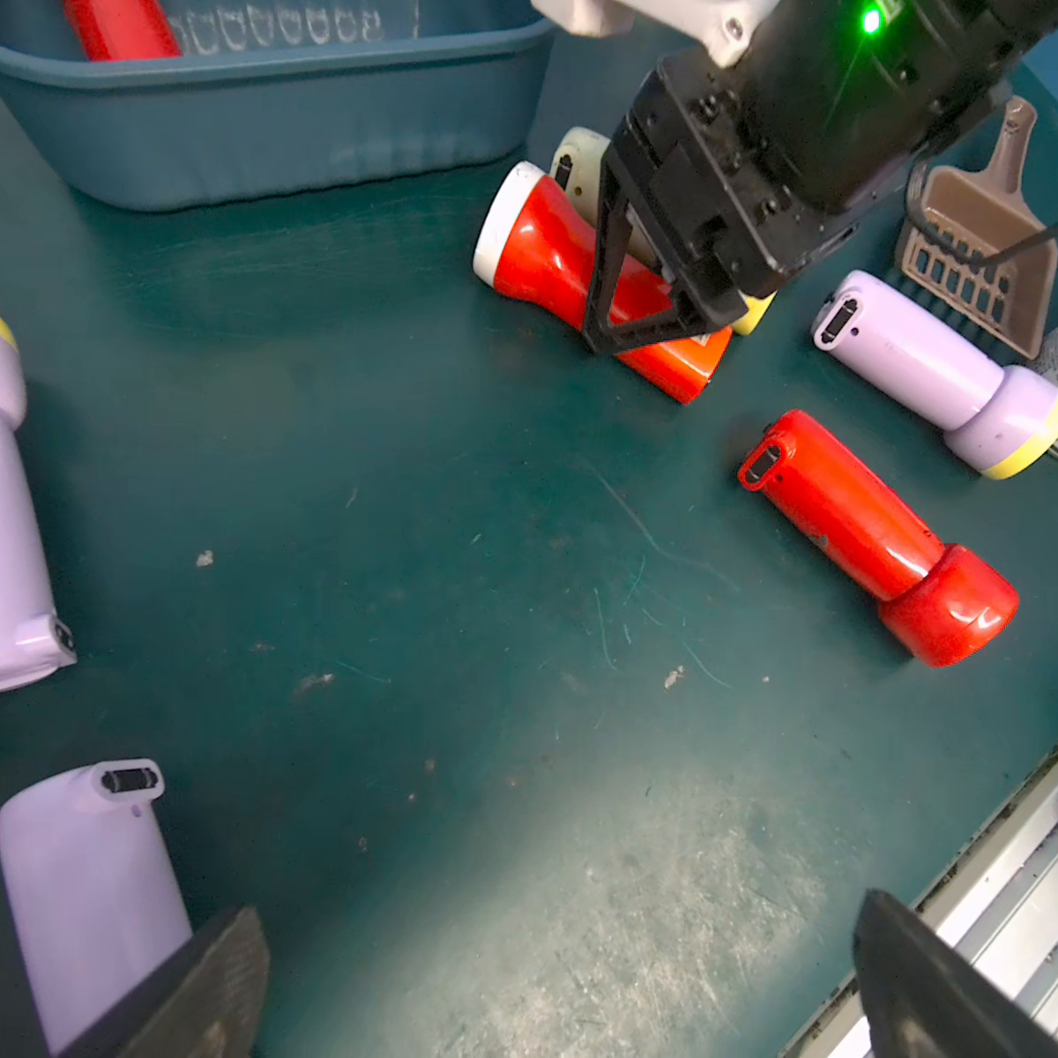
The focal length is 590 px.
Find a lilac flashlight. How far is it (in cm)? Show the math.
Position in the image: (1002, 413)
Edge pixels: (835, 292), (1046, 450)
Apparent size = √((1046 − 835)² + (450 − 292)²) = 264 px
Physical size ≈ 11.6 cm
Depth = focal length × physical size ÷ apparent size = 590 × 11.6 ÷ 264 = 25.9 cm
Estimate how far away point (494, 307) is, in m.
0.272
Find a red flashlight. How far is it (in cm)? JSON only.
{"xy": [944, 597], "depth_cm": 23.5}
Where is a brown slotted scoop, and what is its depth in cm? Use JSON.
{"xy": [979, 214], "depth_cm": 33.5}
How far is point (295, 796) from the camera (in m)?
0.203
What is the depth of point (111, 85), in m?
0.191
